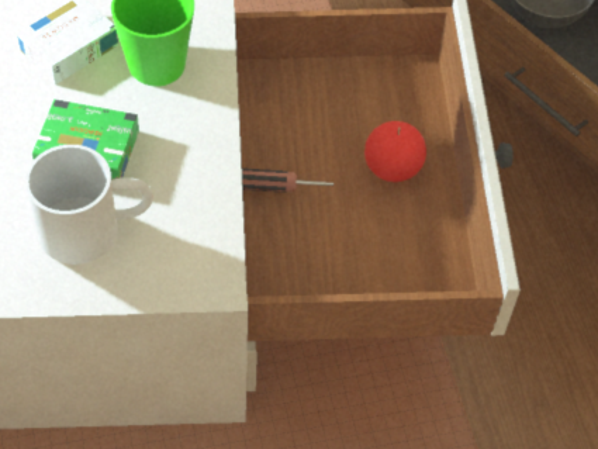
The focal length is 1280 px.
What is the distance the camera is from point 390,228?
136.4 centimetres

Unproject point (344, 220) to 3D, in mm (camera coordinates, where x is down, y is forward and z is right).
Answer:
(-5, 1368, 48)

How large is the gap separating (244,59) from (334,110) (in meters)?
0.127

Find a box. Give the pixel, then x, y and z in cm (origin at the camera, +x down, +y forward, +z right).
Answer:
[68, 40], at (-19.1, 131.3, -23.9)

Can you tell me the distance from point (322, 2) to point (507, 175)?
88.8 cm

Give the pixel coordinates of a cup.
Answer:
[154, 16]

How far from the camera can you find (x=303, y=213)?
1.371 meters

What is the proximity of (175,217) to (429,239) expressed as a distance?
0.943 feet

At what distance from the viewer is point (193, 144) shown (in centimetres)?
128.2

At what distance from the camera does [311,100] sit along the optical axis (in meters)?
1.458

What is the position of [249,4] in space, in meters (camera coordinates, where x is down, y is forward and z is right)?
(-0.295, 1.715, -0.066)

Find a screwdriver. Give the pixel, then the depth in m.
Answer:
[272, 180], 1.368 m

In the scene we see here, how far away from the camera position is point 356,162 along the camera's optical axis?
141.1 centimetres

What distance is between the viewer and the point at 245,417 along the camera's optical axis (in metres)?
1.364

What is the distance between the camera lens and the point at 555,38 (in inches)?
89.74

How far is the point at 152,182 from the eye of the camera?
125.4 centimetres

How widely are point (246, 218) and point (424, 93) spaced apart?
26.7cm
